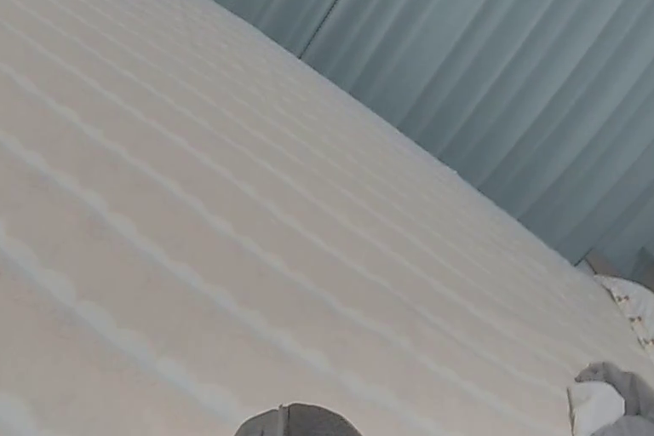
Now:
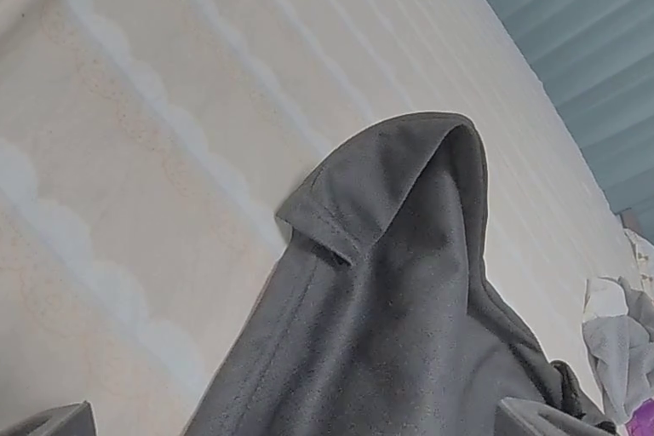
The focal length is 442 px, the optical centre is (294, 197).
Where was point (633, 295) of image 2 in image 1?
[624, 382]
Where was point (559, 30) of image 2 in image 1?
[458, 110]
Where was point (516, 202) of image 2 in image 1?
[448, 363]
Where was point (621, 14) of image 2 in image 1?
[511, 71]
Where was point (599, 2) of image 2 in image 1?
[487, 69]
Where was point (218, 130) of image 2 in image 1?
out of view
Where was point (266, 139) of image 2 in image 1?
out of view
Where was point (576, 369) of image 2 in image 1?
out of view
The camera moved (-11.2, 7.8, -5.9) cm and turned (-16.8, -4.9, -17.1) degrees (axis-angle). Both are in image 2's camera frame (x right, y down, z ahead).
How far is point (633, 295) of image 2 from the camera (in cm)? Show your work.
In image 1: (624, 382)
Lens distortion: too large to triangulate
Estimated depth ≈ 58.2 cm
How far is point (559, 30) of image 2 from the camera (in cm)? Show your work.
In image 1: (458, 110)
Lens distortion: too large to triangulate
Estimated depth ≈ 130.1 cm
